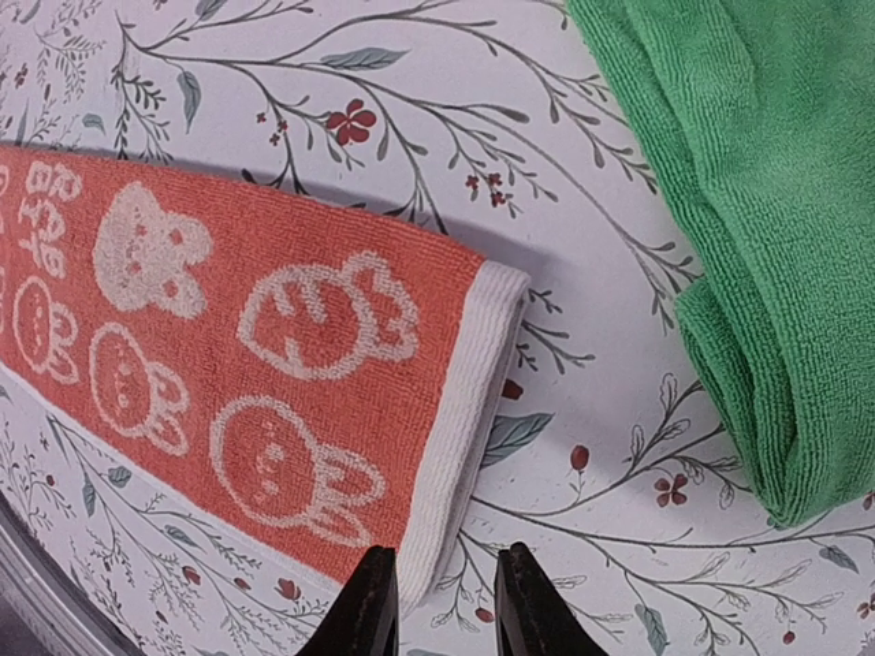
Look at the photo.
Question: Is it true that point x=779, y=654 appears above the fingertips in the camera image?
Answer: No.

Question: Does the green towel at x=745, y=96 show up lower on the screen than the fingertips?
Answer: No.

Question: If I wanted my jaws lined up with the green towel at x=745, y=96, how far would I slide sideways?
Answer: 7.8 cm right.

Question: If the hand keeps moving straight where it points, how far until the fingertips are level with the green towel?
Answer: 4.6 cm.

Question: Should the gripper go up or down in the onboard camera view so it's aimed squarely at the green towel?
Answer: Up.

